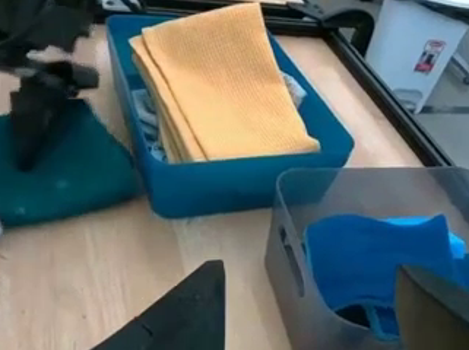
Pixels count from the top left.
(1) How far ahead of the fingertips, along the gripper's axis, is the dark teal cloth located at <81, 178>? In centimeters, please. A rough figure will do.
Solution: 28
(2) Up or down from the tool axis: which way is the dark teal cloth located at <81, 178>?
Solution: down
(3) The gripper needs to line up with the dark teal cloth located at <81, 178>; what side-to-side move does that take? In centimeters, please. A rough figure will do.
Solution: left: 17
